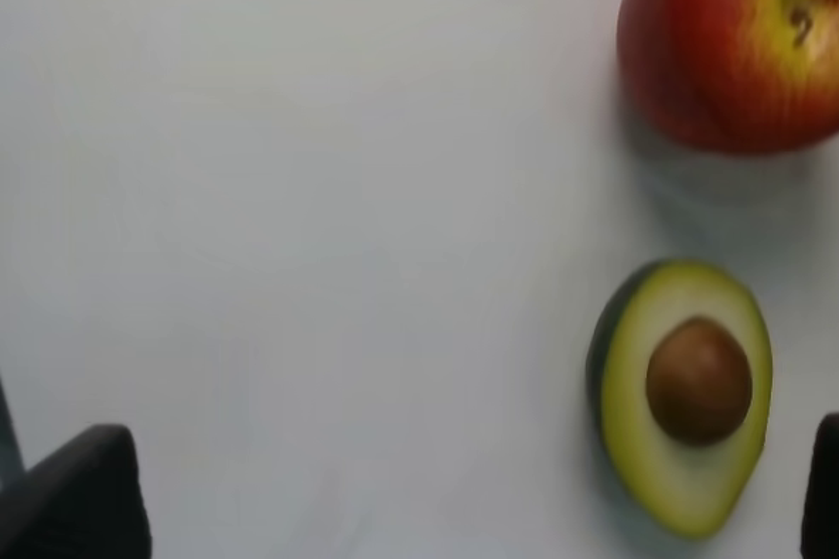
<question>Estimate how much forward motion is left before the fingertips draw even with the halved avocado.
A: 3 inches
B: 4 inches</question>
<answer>B</answer>
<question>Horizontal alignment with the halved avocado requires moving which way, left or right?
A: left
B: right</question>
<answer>B</answer>
